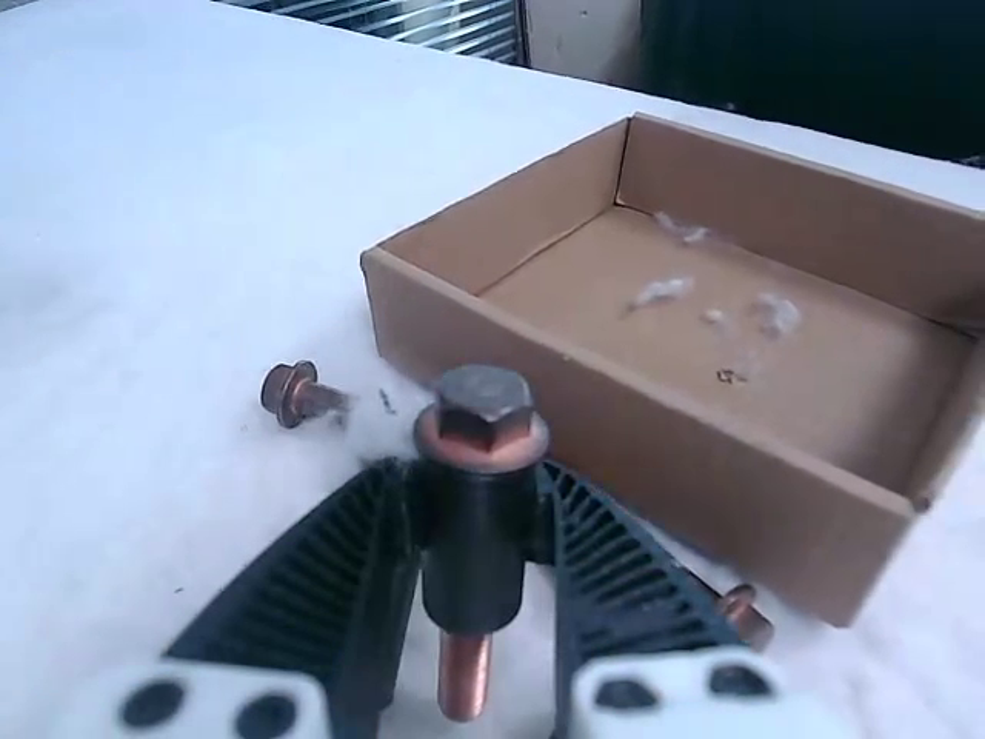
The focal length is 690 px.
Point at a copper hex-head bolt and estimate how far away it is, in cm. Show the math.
Pixel: (293, 393)
Edges: (271, 370), (319, 415)
Size in pixels = √((319 - 271)² + (415 - 370)²) = 66 px
Real size ≈ 2.1 cm
Depth = focal length × real size / size in pixels = 690 × 2.1 / 66 = 22.0 cm
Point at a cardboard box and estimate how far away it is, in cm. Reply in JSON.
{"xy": [798, 470], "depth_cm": 14.8}
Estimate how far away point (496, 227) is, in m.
0.26
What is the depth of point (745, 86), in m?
0.55
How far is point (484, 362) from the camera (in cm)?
20.1
